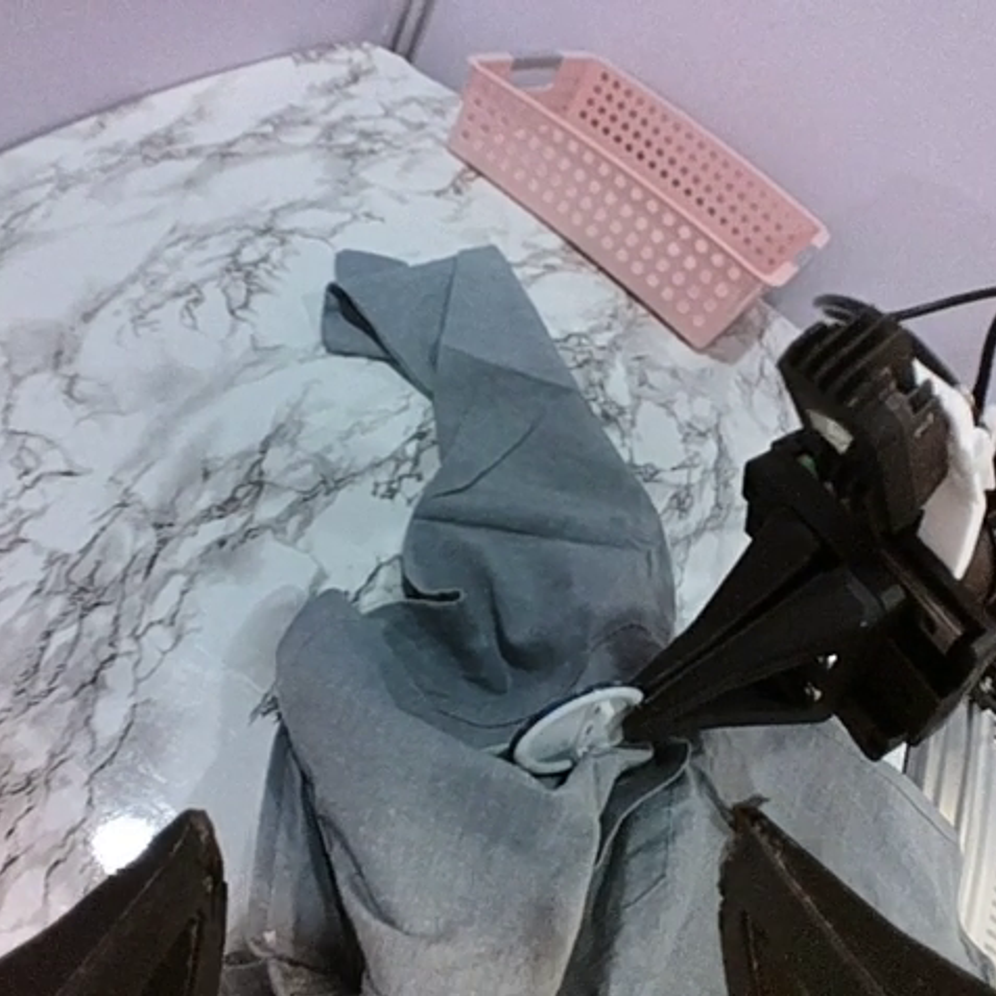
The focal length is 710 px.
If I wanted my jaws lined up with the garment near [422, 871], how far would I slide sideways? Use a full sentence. The lateral move that lines the hand up with the garment near [422, 871] is 13 mm to the left.
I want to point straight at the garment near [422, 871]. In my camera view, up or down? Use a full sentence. In the camera picture, the vertical way to aim at the garment near [422, 871] is down.
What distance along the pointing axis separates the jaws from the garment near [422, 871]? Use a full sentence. Counting only the direction the gripper points, the garment near [422, 871] is ahead of the jaw tips by 52 mm.
